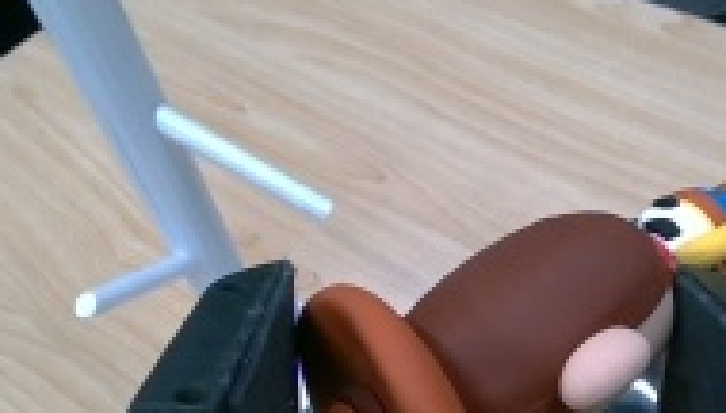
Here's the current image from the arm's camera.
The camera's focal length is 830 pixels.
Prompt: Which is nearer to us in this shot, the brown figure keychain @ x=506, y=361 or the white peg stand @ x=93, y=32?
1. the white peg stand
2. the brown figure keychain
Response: 2. the brown figure keychain

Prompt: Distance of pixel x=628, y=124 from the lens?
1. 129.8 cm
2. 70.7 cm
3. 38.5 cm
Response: 3. 38.5 cm

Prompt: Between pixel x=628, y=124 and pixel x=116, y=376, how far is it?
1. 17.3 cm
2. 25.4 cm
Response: 2. 25.4 cm

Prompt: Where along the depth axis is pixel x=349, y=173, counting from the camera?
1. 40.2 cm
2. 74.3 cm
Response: 1. 40.2 cm

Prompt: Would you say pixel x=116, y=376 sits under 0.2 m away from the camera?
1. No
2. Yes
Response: 1. No

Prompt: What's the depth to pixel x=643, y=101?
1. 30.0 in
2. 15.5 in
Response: 2. 15.5 in

